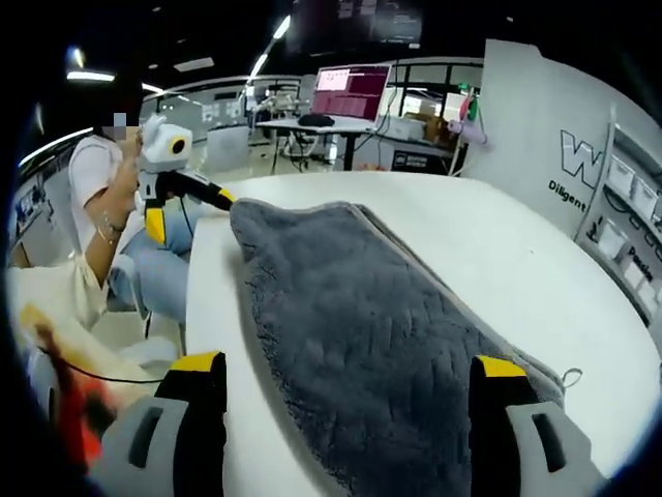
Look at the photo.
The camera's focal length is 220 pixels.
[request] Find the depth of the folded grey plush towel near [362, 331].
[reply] 15.4 centimetres.
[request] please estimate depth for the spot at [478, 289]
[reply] 24.2 centimetres.
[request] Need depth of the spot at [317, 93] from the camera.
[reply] 69.6 centimetres.
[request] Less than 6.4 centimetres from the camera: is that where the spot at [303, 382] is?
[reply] No.
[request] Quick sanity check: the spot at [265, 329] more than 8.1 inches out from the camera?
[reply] No.
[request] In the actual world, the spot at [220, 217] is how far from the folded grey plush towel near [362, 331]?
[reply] 28.7 centimetres.
